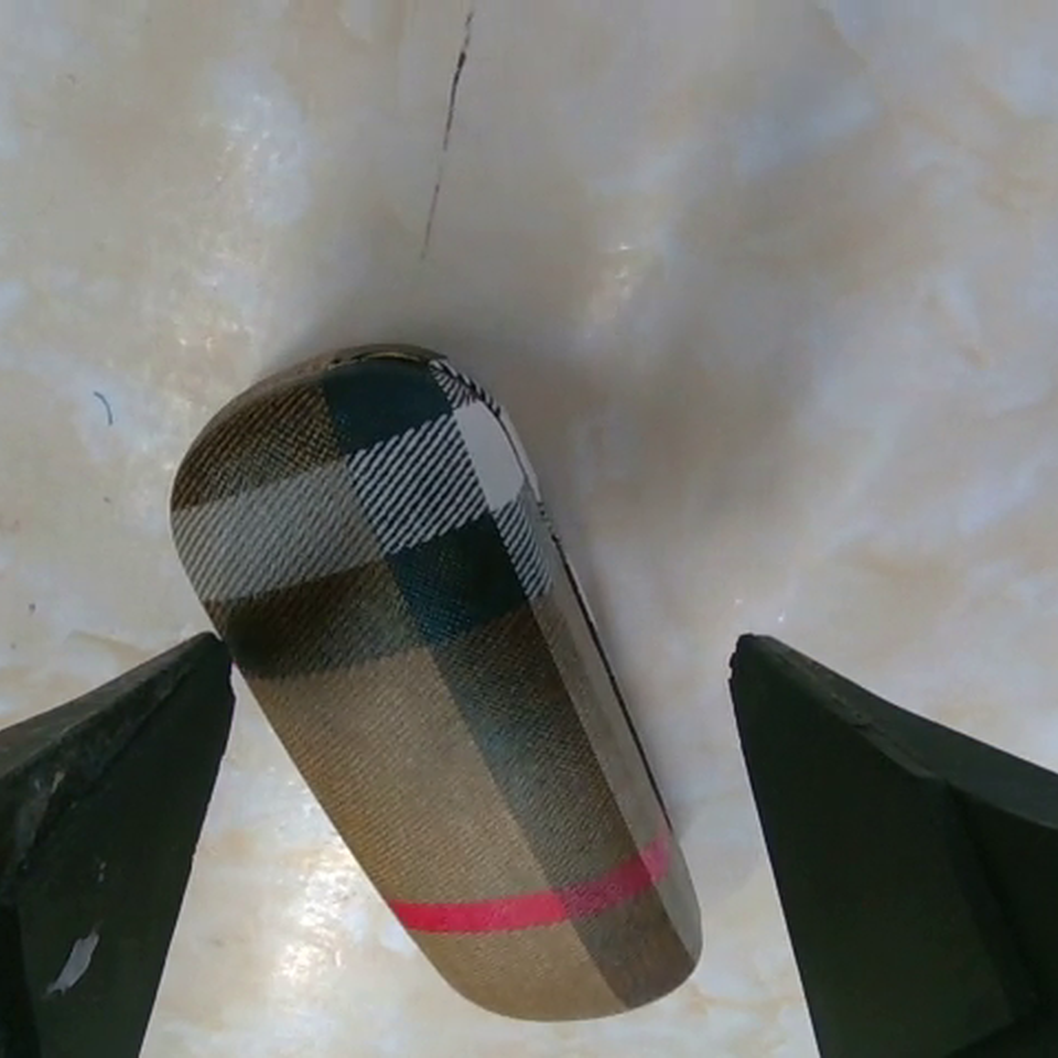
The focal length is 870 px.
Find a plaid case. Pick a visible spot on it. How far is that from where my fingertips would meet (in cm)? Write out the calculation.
Where the fingertips would meet: at (487, 653), depth ≈ 14.9 cm
Plaid case: at (369, 549), depth ≈ 13.6 cm
Ahead = object depth - fingertip depth = 13.6 - 14.9 = -1.3 cm
Right of the fingertips ≈ -1.8 cm
Down from the fingertips ≈ -1.8 cm
Straight-line distance = sqrt(ahead^2 + right^2 + down^2) = sqrt((-1.3)^2 + (-1.8)^2 + (-1.8)^2) = 2.9 cm
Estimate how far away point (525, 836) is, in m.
0.159
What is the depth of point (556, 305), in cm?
15.5
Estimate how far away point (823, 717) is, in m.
0.110
